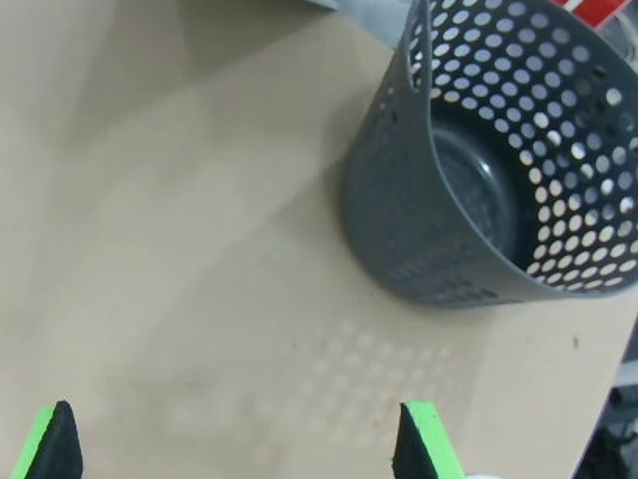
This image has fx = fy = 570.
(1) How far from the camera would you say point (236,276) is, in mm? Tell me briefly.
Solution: From where the picture was taken, point (236,276) is about 472 millimeters away.
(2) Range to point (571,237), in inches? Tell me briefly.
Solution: Looking through the camera, point (571,237) is about 19.8 inches away.
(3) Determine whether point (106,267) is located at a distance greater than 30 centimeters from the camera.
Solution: yep
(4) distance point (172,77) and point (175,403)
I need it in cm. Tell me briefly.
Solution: The direct distance between point (172,77) and point (175,403) works out to 29.5 centimeters.
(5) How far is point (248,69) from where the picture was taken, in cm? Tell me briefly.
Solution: Seen from the camera, point (248,69) lies at a depth of 52.9 centimeters.
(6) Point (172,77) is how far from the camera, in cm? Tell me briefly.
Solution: From the viewpoint of this photo, point (172,77) is 50.4 centimeters away.
